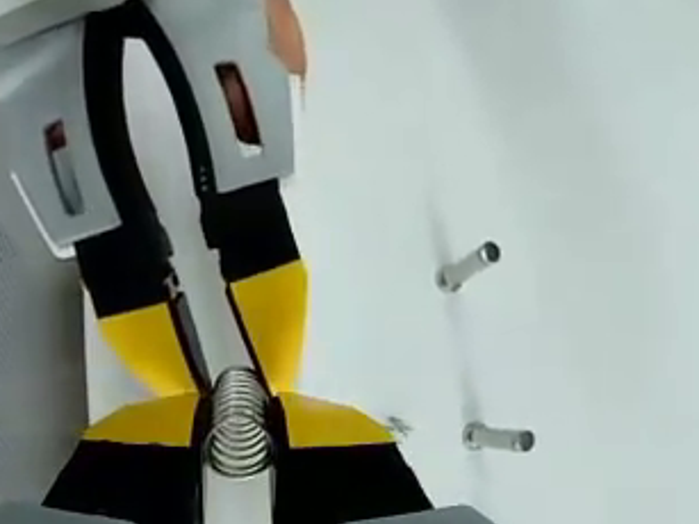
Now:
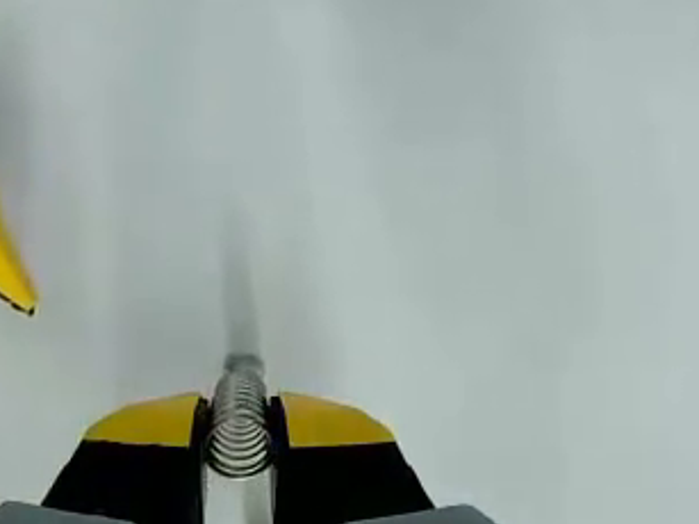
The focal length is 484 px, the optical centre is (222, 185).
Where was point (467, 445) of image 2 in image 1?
[592, 334]
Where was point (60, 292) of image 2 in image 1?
[312, 241]
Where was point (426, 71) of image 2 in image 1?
[523, 90]
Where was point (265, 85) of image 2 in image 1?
[428, 99]
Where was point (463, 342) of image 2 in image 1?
[576, 261]
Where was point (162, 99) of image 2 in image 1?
[364, 107]
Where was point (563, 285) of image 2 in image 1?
[628, 225]
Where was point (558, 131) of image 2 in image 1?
[608, 126]
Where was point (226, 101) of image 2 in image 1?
[406, 109]
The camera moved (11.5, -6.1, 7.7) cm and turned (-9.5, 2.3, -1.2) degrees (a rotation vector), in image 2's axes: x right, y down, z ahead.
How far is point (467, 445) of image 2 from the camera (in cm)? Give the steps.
Same point in image 1: (592, 334)
Lens distortion: too large to triangulate
Estimated depth ≈ 18.2 cm
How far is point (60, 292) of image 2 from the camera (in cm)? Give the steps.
Same point in image 1: (312, 241)
Lens distortion: too large to triangulate
Estimated depth ≈ 20.5 cm
